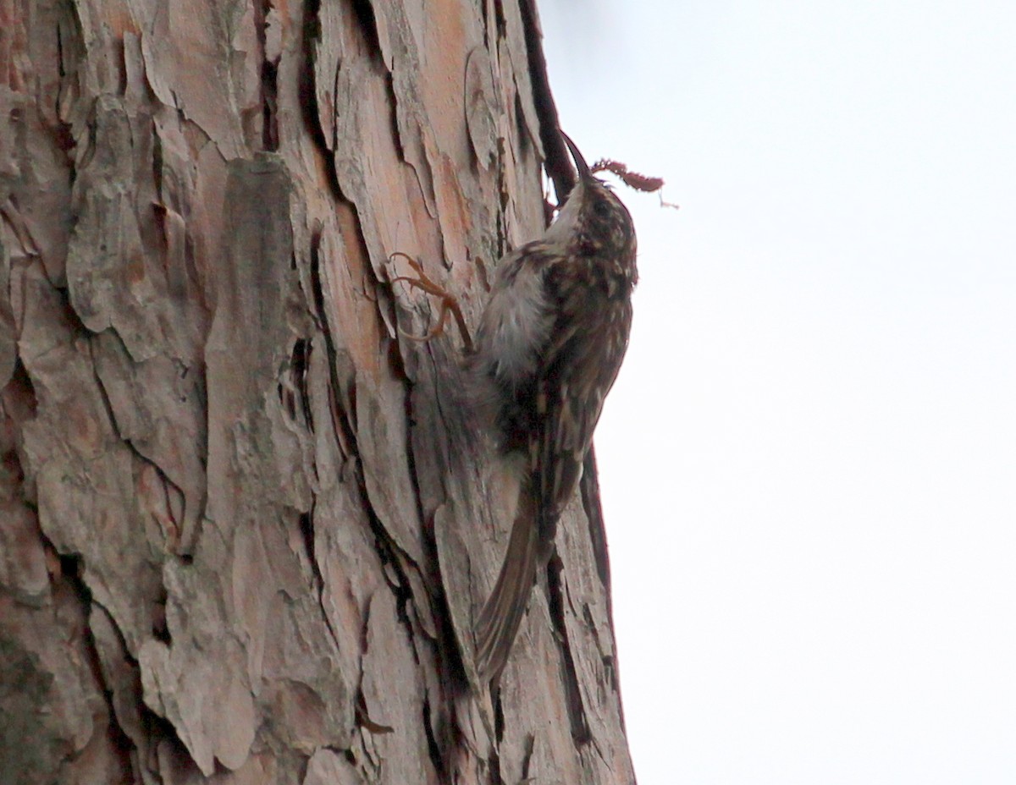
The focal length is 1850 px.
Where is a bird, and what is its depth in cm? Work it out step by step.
Pixel: (548, 380)
Edges: (491, 680), (580, 152)
Size in the image = sqrt((580 - 491)^2 + (680 - 152)^2) = 535 px
Real size: about 12.3 cm
Distance = focal length * real size / size in the image = 1850 * 12.3 / 535 = 42.5 cm
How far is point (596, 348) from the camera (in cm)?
44.6
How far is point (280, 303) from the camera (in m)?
0.313
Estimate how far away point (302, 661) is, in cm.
30.0
